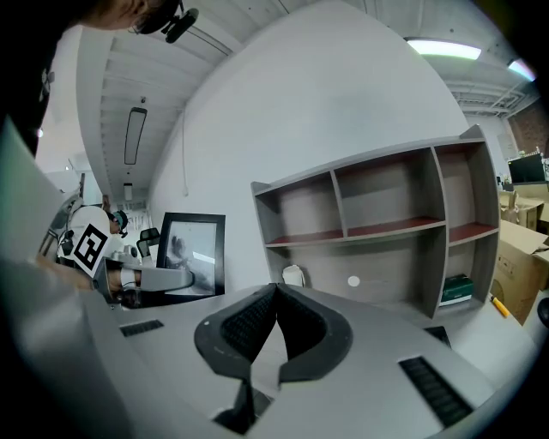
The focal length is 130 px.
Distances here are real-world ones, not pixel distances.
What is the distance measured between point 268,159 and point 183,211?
1.20m

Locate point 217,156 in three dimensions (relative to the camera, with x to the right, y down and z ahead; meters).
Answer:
(-0.423, -0.455, 0.841)

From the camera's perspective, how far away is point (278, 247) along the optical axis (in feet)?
1.95

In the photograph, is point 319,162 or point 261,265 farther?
point 261,265

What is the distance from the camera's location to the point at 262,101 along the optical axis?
595 millimetres

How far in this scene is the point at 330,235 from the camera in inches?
17.02

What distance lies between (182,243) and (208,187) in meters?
0.88

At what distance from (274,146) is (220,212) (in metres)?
0.57

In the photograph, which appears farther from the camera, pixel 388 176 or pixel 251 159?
pixel 251 159

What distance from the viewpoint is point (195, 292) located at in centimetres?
17.0

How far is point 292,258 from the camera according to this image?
24.19 inches

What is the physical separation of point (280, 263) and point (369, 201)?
0.46 m

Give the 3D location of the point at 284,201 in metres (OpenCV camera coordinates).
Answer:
(0.041, -0.084, 0.601)

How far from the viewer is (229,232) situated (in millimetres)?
847

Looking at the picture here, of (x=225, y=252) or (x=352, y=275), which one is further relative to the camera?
(x=225, y=252)

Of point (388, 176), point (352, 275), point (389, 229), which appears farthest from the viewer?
point (352, 275)

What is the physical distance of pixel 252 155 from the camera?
672 mm

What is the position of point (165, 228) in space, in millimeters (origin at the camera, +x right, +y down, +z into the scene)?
(-196, 17, 190)

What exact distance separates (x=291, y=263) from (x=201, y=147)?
3.824 feet

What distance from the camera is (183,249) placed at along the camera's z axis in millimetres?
187

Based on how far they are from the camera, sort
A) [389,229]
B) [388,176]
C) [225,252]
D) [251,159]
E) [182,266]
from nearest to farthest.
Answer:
[182,266] → [389,229] → [388,176] → [251,159] → [225,252]

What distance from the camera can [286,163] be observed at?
1.893 ft

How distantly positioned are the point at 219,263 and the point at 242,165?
65.7 centimetres
